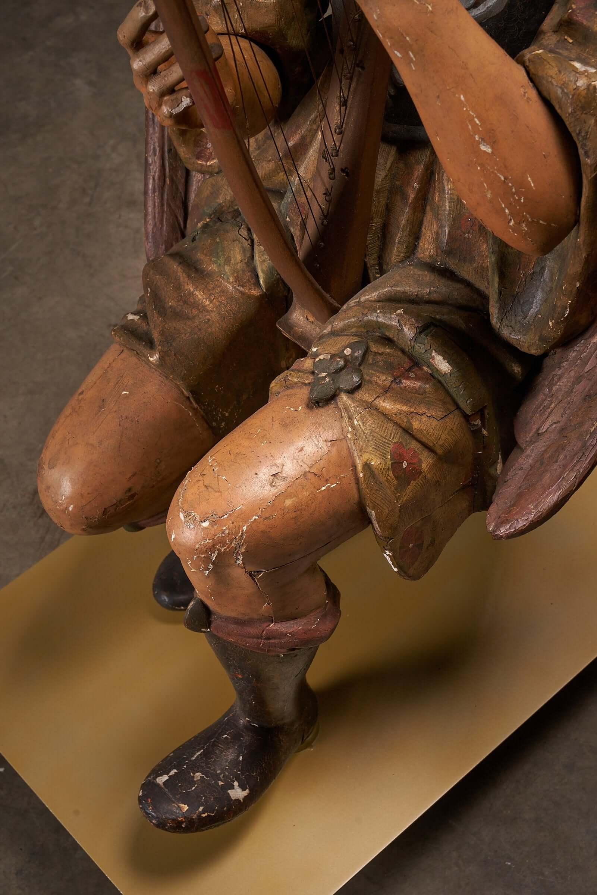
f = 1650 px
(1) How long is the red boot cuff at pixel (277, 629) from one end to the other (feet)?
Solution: 0.4 feet
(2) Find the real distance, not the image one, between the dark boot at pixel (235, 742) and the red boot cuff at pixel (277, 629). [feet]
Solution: 0.6 feet
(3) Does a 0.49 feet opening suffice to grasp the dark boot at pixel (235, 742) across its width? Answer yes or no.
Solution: Yes
